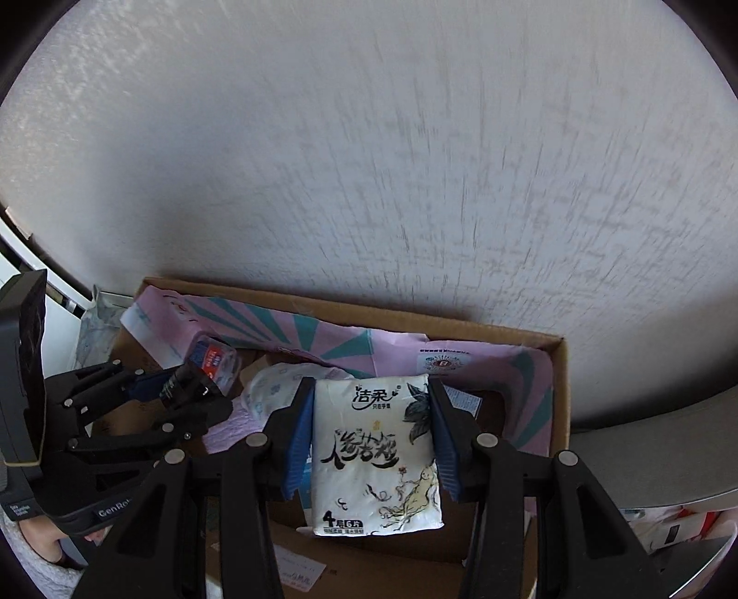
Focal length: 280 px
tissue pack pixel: (376, 454)
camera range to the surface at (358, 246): 12.7 cm
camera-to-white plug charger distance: not visible
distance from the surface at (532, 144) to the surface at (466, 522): 22.6 cm
